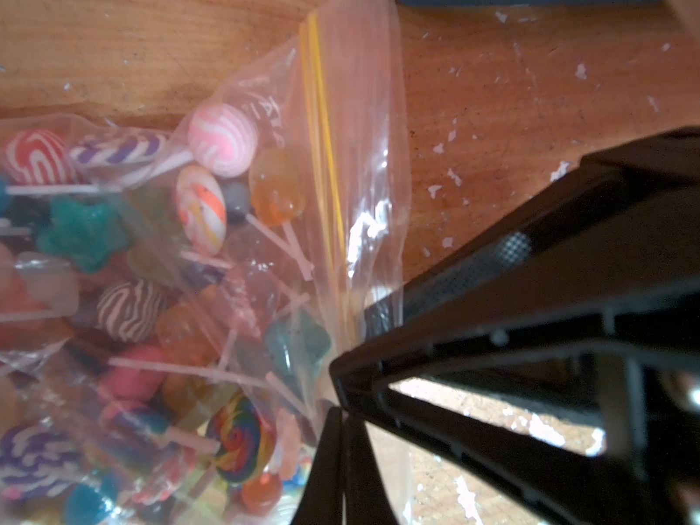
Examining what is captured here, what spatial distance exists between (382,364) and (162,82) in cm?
12.4

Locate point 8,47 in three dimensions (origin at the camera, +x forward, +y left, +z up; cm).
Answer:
(9.7, 12.1, 7.1)

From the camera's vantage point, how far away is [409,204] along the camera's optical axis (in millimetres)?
131

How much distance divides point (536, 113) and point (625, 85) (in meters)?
0.051

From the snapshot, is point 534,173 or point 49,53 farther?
point 534,173

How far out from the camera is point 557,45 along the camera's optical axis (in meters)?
0.137

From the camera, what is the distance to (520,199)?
0.141m

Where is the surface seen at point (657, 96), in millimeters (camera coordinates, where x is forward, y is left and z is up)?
(150, -153, 78)

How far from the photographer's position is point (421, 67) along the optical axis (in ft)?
0.412

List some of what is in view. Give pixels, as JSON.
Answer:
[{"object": "zip strip", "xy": [323, 136]}]

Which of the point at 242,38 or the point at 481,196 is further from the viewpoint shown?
the point at 481,196

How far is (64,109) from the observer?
0.335ft

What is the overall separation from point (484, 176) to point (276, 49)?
4.04 inches

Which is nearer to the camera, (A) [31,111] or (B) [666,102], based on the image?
(A) [31,111]

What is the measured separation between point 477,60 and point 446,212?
6.4 cm

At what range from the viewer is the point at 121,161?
0.358 ft

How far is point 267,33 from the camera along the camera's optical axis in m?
0.113

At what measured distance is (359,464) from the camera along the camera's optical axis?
0.071m
